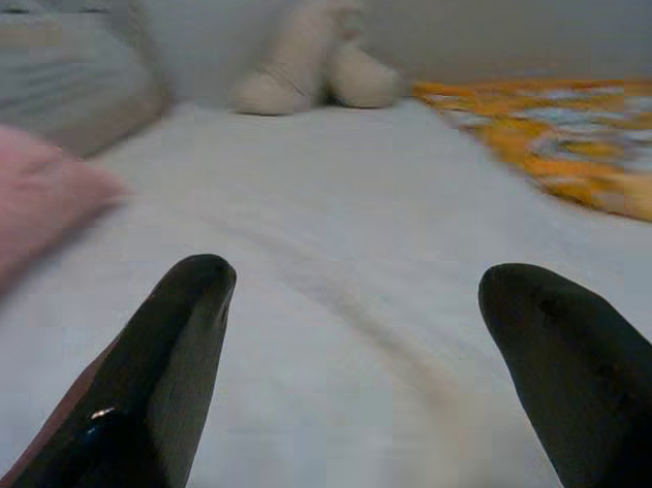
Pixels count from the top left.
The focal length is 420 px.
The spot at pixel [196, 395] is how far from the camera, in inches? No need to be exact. 3
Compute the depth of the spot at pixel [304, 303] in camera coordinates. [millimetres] 361
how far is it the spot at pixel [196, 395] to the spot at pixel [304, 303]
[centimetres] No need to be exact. 29
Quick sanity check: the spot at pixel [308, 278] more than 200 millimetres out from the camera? yes
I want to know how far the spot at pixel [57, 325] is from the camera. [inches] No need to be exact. 13
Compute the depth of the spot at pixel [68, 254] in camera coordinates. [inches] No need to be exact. 17
